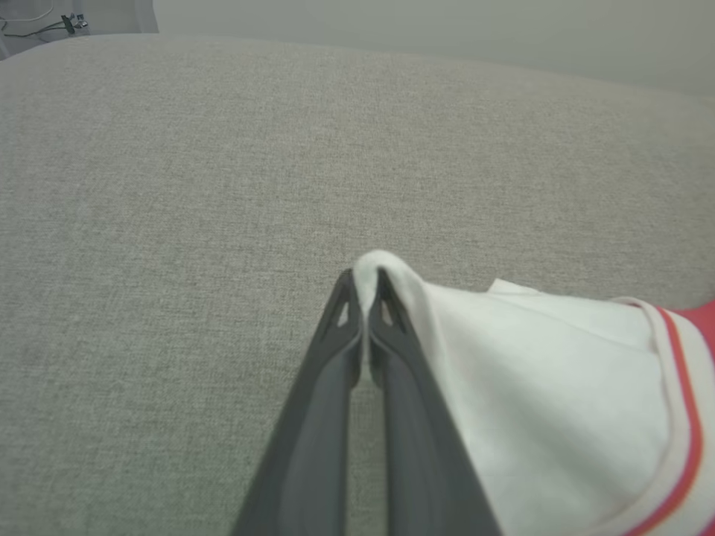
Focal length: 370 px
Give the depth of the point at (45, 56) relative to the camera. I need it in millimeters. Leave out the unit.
284
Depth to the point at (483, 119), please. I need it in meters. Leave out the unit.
0.255
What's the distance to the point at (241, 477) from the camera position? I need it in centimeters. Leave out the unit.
11.9
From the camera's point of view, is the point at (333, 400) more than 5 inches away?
No.
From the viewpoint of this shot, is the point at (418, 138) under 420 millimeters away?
Yes.
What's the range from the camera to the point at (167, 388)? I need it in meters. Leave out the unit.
0.129
